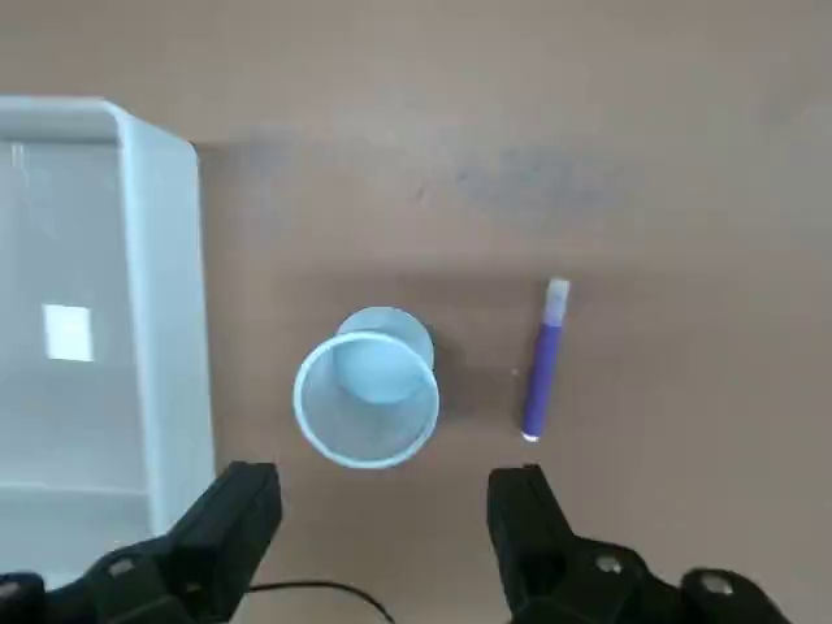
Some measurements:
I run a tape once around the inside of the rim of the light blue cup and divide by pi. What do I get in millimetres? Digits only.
82
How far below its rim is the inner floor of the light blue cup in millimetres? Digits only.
87
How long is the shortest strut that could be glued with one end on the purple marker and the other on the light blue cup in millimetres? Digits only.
71
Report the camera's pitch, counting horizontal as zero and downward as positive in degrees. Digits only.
78
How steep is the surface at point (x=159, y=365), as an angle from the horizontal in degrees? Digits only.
85
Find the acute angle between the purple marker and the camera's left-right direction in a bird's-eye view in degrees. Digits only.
83
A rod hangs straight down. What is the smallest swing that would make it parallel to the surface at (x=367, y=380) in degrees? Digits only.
86
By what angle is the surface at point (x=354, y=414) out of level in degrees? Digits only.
86
